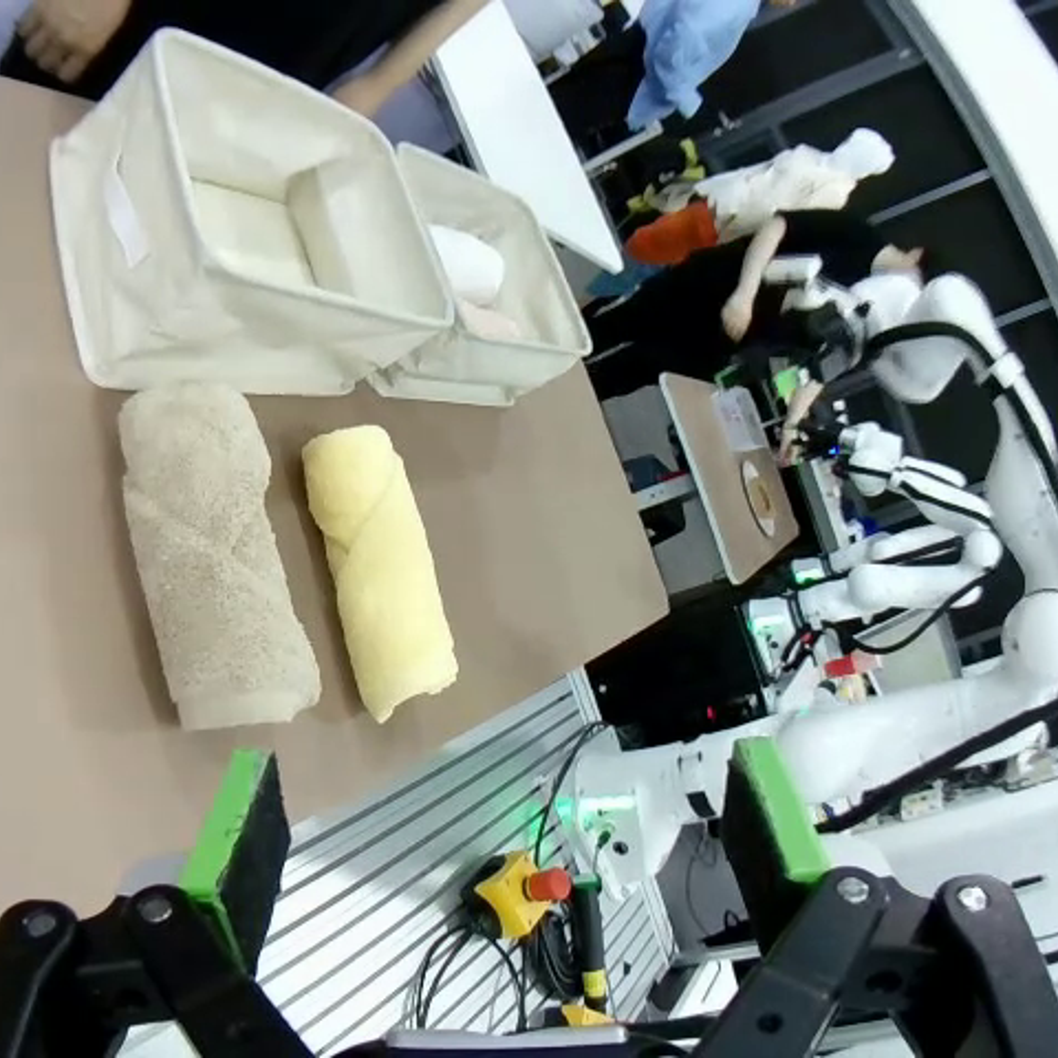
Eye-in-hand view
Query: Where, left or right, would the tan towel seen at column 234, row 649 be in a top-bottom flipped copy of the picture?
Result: left
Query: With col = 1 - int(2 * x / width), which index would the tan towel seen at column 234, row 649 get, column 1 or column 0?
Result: column 1
